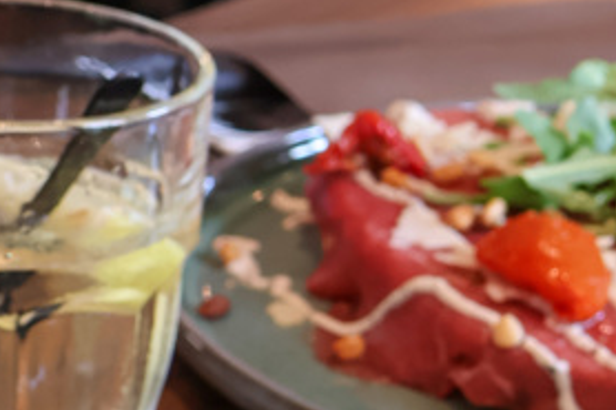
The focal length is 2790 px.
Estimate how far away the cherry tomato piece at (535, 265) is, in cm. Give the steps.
Edge pixels: (485, 233), (602, 308)
True span ≈ 3.5 cm
Span in pixels = √((602 - 485)² + (308 - 233)²) = 139 px
Distance from the camera = focal length · true span / span in pixels = 2790 · 3.5 / 139 = 70.3 cm
